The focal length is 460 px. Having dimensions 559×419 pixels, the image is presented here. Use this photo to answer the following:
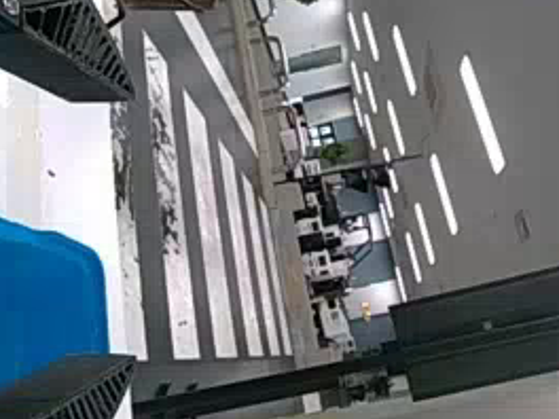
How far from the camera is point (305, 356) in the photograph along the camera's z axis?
6.861 meters

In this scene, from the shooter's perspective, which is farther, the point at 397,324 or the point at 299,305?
the point at 299,305

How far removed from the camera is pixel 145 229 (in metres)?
2.577

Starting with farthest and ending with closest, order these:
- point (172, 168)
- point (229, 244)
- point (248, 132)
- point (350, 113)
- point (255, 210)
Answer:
point (350, 113), point (248, 132), point (255, 210), point (229, 244), point (172, 168)

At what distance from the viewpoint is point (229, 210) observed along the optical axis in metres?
4.579

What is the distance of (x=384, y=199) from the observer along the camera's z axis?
7.565 m

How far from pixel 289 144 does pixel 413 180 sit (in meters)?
2.062

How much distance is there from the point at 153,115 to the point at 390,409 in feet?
7.627

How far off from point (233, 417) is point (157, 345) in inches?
48.79

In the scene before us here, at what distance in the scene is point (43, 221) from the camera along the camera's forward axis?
49.9cm

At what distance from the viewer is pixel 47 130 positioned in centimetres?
54.8

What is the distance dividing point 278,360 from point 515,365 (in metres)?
4.024

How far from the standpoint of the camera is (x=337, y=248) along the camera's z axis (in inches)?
302.45

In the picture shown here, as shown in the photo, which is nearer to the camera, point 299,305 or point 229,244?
point 229,244

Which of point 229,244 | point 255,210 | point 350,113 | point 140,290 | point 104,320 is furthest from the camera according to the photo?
point 350,113

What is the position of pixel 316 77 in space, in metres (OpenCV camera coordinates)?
(0.605, -2.131, 7.463)

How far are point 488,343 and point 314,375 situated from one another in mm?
584

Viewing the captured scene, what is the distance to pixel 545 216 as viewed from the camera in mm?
3670

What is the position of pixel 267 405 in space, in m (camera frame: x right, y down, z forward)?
(-0.109, 1.881, 4.353)

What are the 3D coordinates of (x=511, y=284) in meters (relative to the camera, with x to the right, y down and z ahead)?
(0.830, 0.269, 1.595)

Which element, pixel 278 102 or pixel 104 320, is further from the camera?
pixel 278 102

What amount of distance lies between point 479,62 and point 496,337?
12.021ft

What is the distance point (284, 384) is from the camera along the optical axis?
1.540 meters
